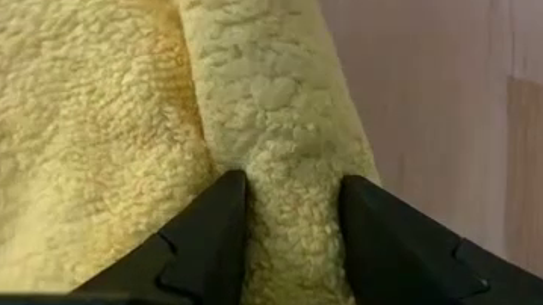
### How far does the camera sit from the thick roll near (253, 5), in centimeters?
Approximately 10.3 cm

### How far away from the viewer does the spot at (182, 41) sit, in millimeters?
Approximately 113 mm

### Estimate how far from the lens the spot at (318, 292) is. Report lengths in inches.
Approximately 3.7 in

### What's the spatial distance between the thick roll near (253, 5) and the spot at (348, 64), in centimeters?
Approximately 3.0 cm

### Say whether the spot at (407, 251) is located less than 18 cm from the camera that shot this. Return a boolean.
True

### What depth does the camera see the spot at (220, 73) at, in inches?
Approximately 4.0 in

